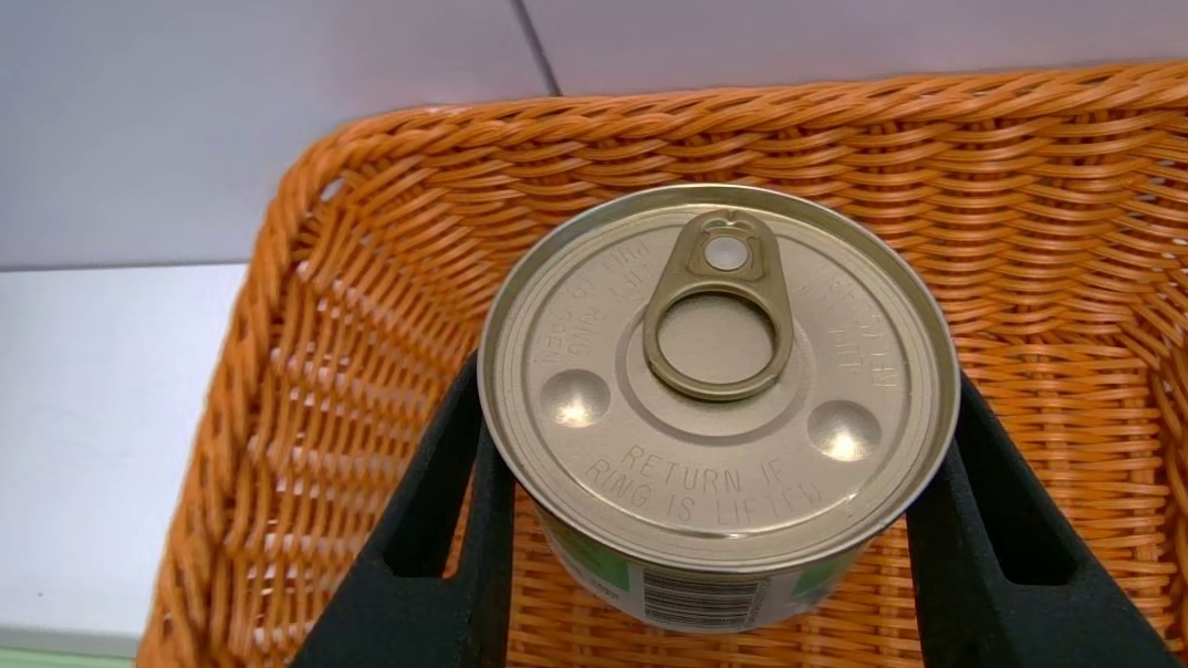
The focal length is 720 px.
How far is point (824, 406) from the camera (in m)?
0.098
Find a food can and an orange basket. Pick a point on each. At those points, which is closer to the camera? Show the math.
Food can: at (722, 374), depth ≈ 9.8 cm
Orange basket: at (1101, 202), depth ≈ 19.4 cm
Depths: 9.8 < 19.4
Answer: food can
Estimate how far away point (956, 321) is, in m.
0.235
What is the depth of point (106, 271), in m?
0.345
